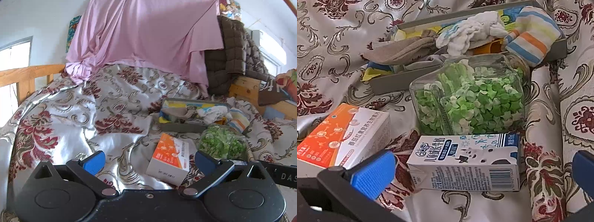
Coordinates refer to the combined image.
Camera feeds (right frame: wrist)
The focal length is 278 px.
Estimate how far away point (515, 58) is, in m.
0.40
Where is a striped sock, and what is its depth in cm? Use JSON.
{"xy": [532, 41], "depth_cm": 41.8}
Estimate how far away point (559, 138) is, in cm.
28.9
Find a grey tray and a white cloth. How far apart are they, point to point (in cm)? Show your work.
Grey tray: pixel (391, 83), depth ≈ 45.3 cm
White cloth: pixel (473, 35), depth ≈ 42.6 cm
Difference across the image ≈ 16.0 cm
Depth difference = 45.3 - 42.6 = 2.7 cm
Straight-line distance = sqrt(difference across the image^2 + depth difference^2) = sqrt(16.0^2 + 2.7^2) = 16.2 cm
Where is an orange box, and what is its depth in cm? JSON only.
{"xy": [342, 143], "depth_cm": 27.3}
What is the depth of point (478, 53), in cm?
45.3
